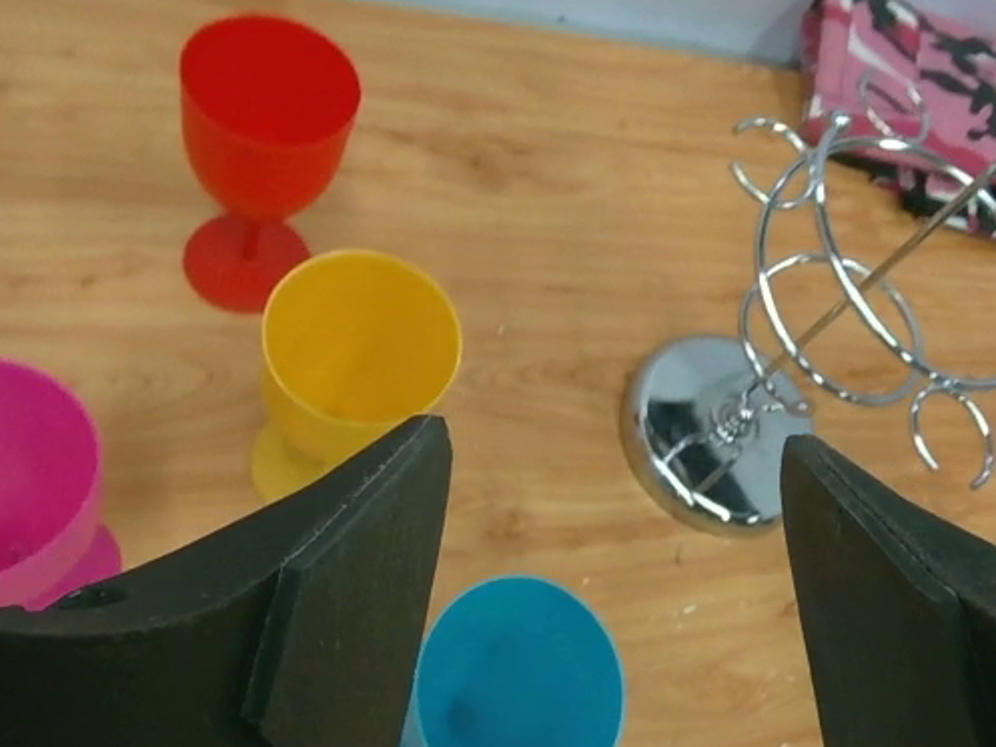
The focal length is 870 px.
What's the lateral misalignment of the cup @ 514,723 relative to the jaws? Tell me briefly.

That's 1.8 inches to the left.

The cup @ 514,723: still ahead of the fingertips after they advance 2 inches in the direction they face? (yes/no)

no

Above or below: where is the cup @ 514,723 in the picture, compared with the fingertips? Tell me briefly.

The cup @ 514,723 appears below the fingertips in the picture.

